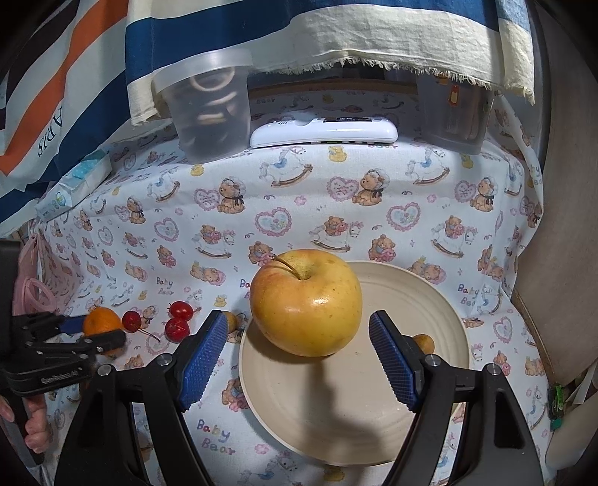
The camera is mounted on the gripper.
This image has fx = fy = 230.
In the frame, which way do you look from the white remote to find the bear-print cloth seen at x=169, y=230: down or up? down
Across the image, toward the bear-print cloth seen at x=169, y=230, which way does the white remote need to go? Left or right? left
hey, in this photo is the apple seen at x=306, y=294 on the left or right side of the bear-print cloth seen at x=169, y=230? right
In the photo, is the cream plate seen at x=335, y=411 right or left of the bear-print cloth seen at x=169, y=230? right
